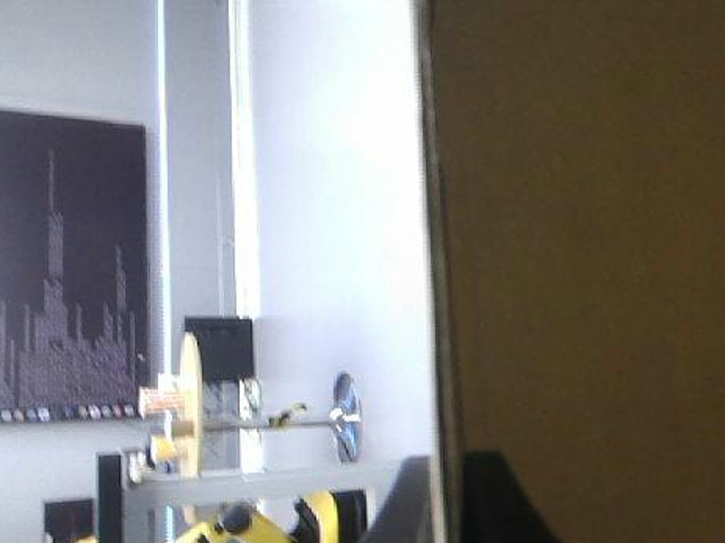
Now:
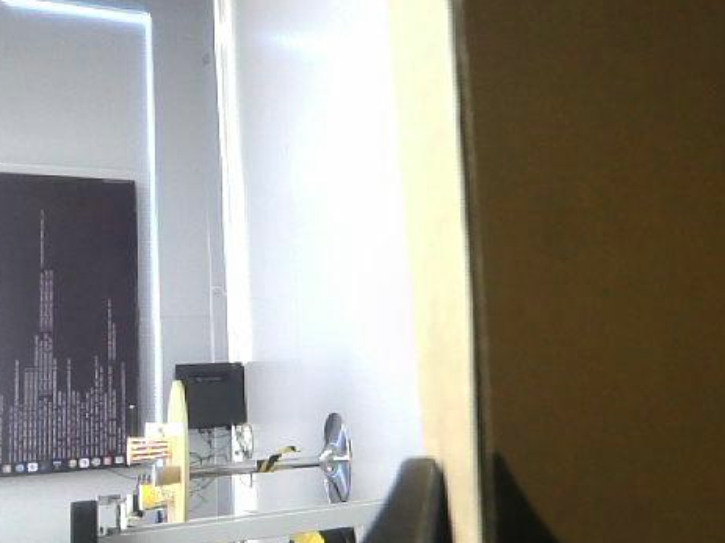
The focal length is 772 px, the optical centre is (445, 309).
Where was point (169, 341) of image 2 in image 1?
[179, 292]
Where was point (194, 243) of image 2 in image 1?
[205, 194]
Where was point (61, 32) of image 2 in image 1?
out of view
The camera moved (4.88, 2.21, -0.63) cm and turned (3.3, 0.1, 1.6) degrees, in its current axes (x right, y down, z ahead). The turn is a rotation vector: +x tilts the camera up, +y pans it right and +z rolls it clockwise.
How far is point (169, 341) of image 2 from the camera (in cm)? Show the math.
Same point in image 1: (179, 292)
Lens distortion: small
With the camera's turn undone = (179, 292) rotated by (-3.3, -0.1, -1.6) degrees = (178, 344)
Parallax in x = 178 − 169 = 9 px, too small to triangulate
Depth by eye ≈ 510.6 cm
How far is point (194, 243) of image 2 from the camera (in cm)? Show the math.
Same point in image 1: (205, 194)
Lens distortion: small
With the camera's turn undone = (205, 194) rotated by (-3.3, -0.1, -1.6) degrees = (203, 246)
Parallax in x = 203 − 194 = 9 px, too small to triangulate
Depth by eye ≈ 520.4 cm
